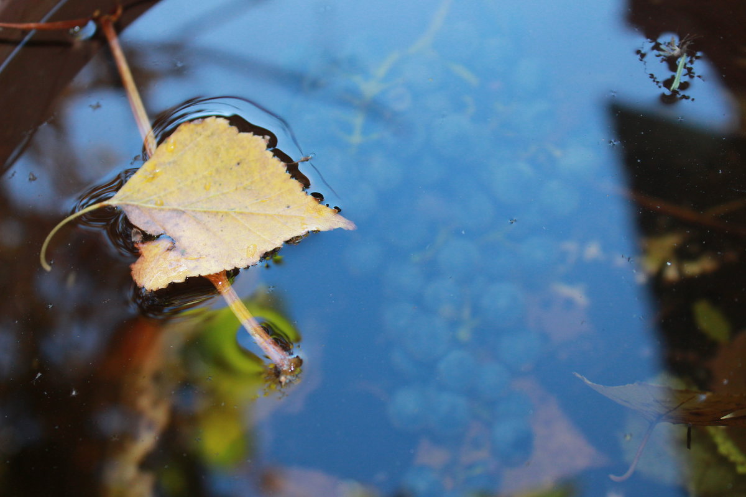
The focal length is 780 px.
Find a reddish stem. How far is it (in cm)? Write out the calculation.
Position in the image: (252, 324)
Opposite edges: (212, 274), (290, 373)
Span in pixels = sqrt((290 - 212)**2 + (373 - 274)**2) = 126 px
Actual span ~ 2.9 cm
Depth = focal length * actual span / span in pixels = 780 * 2.9 / 126 = 18.0 cm
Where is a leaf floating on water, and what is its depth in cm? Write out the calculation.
Position in the image: (216, 209)
Opposite edges: (51, 233), (350, 222)
Span in pixels = sqrt((350 - 51)**2 + (233 - 222)**2) = 299 px
Actual span ~ 7.1 cm
Depth = focal length * actual span / span in pixels = 780 * 7.1 / 299 = 18.5 cm
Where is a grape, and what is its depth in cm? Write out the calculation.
Position in the image: (511, 182)
Opposite edges: (487, 172), (534, 191)
Span in pixels = sqrt((534 - 487)**2 + (191 - 172)**2) = 51 px
Actual span ~ 1.3 cm
Depth = focal length * actual span / span in pixels = 780 * 1.3 / 51 = 19.9 cm
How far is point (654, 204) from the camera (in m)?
0.197
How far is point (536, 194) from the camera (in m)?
0.195
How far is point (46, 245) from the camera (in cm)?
19.5
